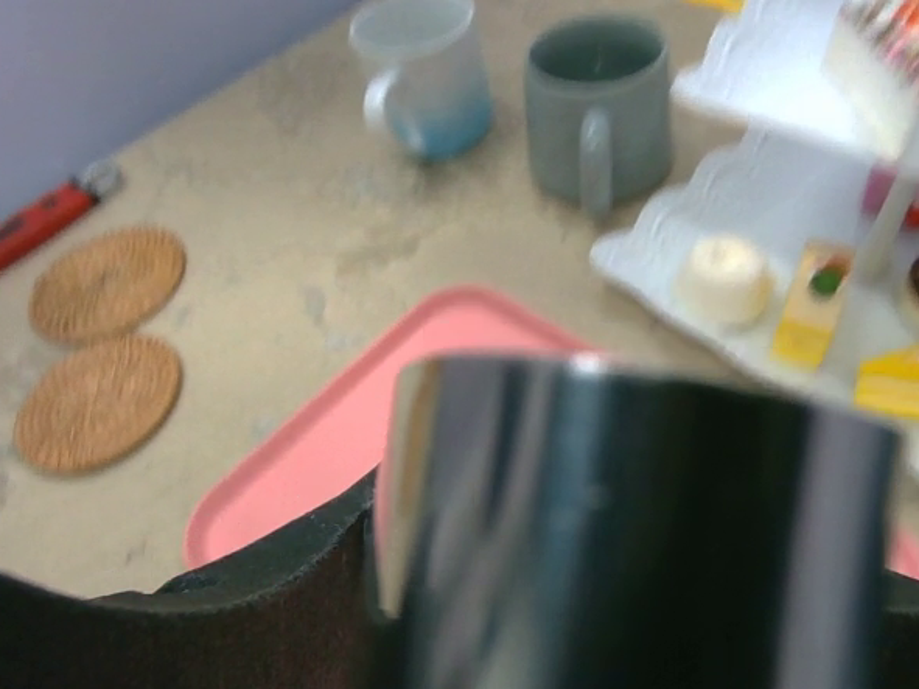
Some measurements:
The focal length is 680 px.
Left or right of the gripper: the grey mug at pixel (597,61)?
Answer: Right.
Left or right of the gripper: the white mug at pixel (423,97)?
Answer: Left.
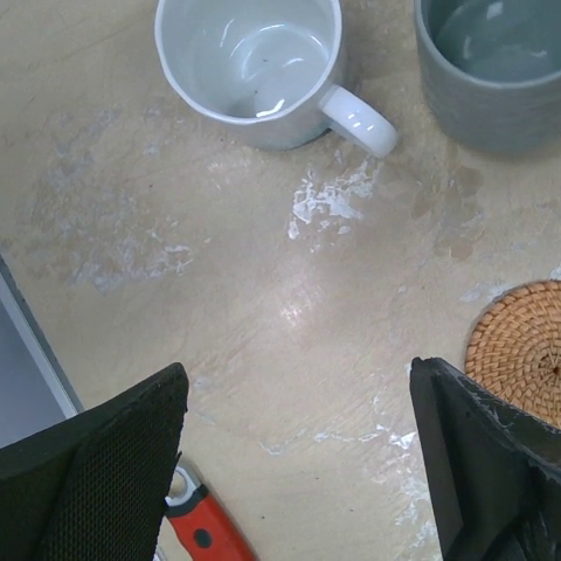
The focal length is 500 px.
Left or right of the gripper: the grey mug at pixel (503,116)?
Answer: Right.
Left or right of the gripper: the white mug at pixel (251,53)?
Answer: Left.
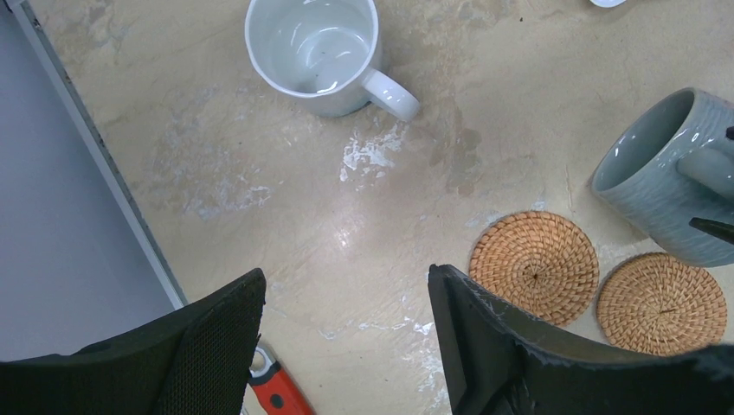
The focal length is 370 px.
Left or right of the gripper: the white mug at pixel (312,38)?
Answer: Left.
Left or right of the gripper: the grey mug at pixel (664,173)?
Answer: Right.
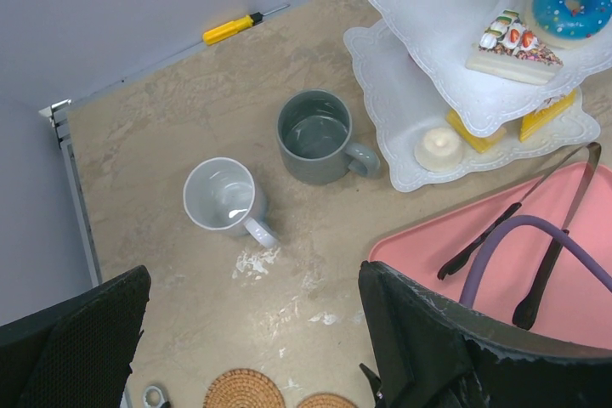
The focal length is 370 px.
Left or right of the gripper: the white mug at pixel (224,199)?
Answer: Left.
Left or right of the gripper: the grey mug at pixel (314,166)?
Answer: Right.
